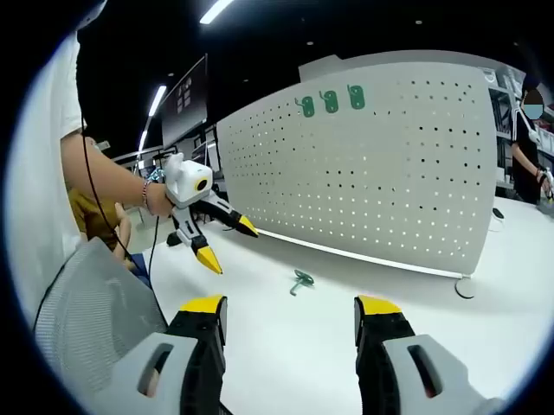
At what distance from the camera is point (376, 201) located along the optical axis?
0.299m

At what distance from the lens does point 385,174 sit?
0.894ft

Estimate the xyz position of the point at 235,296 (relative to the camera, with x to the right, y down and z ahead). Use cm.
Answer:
(-9.5, 15.3, 29.7)

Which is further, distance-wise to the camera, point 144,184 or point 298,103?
point 298,103

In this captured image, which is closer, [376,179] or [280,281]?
[376,179]

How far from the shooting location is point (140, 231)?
2984mm

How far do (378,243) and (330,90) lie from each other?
0.999 ft

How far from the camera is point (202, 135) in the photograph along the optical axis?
882mm

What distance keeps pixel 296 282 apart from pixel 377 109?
0.336m

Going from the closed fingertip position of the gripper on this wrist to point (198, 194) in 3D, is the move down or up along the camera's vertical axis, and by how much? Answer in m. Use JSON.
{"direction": "up", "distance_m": 0.087}

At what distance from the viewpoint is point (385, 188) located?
28.1 centimetres

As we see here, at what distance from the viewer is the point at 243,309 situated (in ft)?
0.865

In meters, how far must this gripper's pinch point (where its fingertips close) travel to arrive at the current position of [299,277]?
0.209

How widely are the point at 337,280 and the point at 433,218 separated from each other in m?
0.204

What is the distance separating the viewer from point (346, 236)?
1.197ft

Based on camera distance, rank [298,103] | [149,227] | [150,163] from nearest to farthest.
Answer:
[298,103] → [149,227] → [150,163]

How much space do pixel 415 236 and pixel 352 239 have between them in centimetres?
13.0

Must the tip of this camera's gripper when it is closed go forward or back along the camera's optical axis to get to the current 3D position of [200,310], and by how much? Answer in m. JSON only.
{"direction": "back", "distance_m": 0.047}

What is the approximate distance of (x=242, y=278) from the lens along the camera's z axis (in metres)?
0.347

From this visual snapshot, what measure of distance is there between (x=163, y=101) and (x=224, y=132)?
851 mm

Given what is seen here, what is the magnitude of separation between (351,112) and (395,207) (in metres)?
0.181

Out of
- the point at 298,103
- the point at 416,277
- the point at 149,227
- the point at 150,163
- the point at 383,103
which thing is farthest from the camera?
the point at 150,163

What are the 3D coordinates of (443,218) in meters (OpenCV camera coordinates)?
(0.258, 0.010, 0.222)

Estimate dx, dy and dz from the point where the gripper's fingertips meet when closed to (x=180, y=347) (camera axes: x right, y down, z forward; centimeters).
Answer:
(-5.4, -0.2, -8.0)

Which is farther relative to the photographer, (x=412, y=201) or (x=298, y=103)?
(x=298, y=103)

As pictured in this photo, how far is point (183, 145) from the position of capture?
376.5 cm

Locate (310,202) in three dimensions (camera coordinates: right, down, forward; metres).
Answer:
(0.050, -0.021, 0.399)
